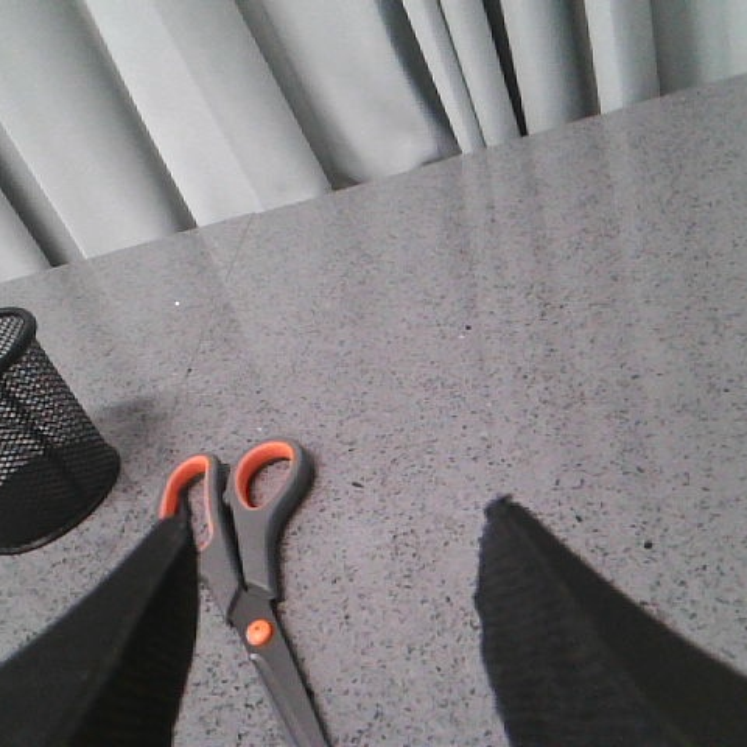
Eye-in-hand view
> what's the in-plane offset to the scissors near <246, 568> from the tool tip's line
3.8 centimeters to the left, 12.2 centimeters down
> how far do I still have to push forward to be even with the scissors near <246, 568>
approx. 16.8 centimeters
